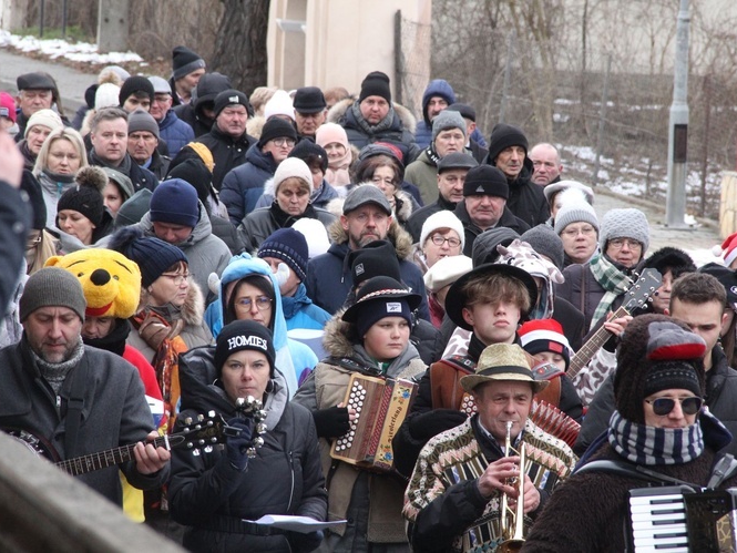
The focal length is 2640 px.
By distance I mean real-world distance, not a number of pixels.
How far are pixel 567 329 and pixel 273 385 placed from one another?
345 centimetres

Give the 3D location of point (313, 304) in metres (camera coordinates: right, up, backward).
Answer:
(-0.33, -0.17, -15.78)

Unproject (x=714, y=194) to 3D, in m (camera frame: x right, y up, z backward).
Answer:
(5.21, 1.24, -39.70)

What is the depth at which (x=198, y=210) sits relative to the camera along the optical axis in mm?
16113

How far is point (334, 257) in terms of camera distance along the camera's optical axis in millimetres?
16673

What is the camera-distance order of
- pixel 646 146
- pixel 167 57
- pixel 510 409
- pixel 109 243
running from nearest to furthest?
1. pixel 510 409
2. pixel 109 243
3. pixel 646 146
4. pixel 167 57

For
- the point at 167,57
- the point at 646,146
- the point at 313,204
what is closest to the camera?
the point at 313,204

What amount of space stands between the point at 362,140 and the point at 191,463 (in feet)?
48.9

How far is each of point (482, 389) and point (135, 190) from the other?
1038 cm

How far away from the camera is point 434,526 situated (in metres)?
10.0

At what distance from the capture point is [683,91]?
36.2m

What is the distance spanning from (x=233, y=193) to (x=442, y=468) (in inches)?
454

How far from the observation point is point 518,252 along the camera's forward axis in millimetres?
14349

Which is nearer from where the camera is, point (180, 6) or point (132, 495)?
point (132, 495)

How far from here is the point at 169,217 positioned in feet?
51.1

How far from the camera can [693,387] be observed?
8.72 metres

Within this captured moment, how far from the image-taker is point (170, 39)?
64.1 metres

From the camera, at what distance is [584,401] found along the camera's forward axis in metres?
13.3

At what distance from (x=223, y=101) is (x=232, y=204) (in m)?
3.05

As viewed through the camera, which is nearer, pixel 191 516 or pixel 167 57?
pixel 191 516

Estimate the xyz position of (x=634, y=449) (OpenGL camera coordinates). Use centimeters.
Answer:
(87, -57, -861)

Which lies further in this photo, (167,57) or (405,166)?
(167,57)

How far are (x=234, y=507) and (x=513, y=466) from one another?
1696 millimetres
